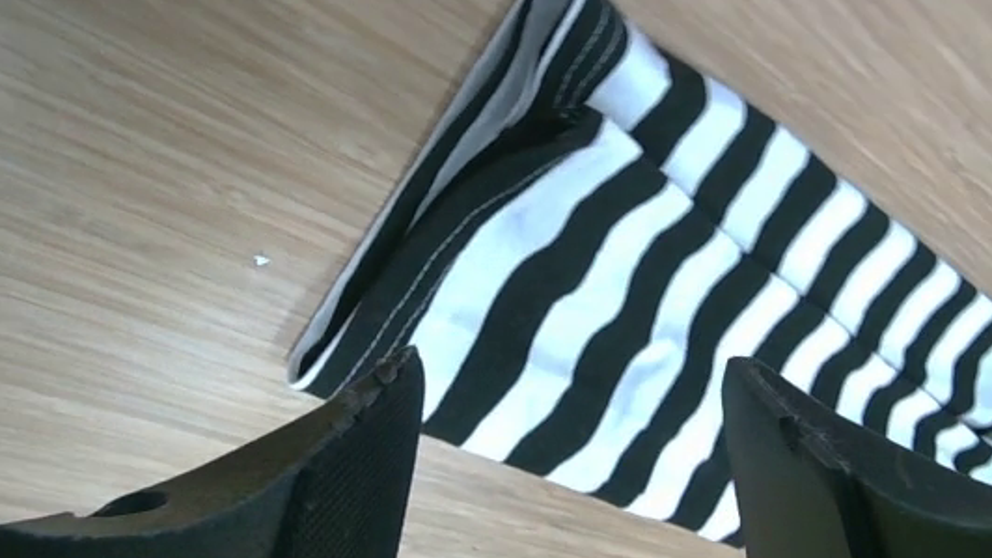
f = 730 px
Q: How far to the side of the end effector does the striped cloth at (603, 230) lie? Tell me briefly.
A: About 0.7 centimeters to the right, I think.
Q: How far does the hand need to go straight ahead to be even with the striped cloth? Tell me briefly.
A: Around 8.5 centimeters to go.
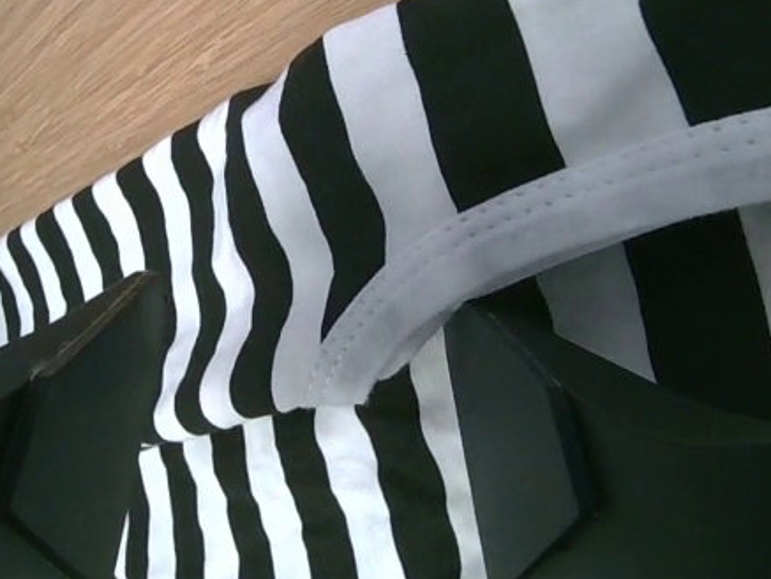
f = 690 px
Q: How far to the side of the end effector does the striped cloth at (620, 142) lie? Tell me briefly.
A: About 5.4 centimeters to the right, I think.
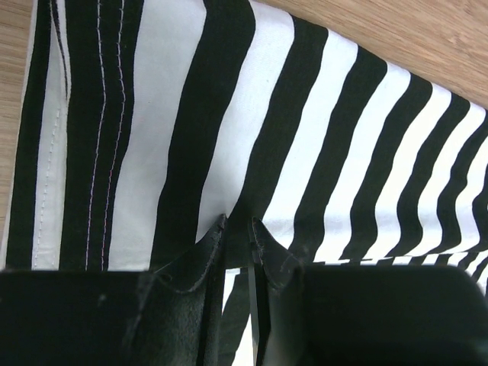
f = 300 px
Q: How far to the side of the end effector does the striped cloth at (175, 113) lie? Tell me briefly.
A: About 2.3 centimeters to the left, I think.
